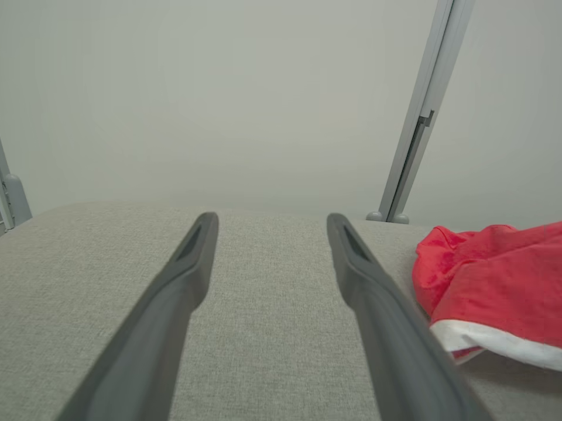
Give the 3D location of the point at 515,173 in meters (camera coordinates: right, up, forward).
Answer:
(0.570, 0.089, 0.675)

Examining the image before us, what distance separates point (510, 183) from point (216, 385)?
0.805m

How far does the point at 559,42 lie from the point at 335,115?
1.552 ft

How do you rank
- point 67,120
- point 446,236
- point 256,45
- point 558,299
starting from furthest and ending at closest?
point 67,120 > point 256,45 > point 446,236 > point 558,299

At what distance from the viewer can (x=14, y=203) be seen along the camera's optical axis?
0.752m

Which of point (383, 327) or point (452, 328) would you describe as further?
point (452, 328)

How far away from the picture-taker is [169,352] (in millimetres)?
65

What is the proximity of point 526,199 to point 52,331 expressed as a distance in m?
0.947

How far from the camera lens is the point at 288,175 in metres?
0.697

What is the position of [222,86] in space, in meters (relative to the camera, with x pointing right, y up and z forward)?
(-0.127, 0.268, 0.605)

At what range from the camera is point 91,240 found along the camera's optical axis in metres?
0.332

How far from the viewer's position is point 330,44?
0.562 m

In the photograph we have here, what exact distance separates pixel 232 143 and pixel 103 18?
357mm

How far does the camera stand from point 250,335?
23.0cm

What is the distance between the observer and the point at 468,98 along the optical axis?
1.965ft

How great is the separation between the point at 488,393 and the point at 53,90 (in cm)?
88.1

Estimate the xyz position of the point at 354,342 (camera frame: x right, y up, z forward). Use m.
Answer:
(0.059, -0.107, 0.232)

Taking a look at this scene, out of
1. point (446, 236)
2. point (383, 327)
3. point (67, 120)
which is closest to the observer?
point (383, 327)

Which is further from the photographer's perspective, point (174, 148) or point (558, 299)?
point (174, 148)

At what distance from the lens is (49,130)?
2.168ft

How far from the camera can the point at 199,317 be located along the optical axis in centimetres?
24.1

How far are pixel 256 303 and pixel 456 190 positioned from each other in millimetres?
654

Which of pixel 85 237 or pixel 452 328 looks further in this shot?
pixel 85 237
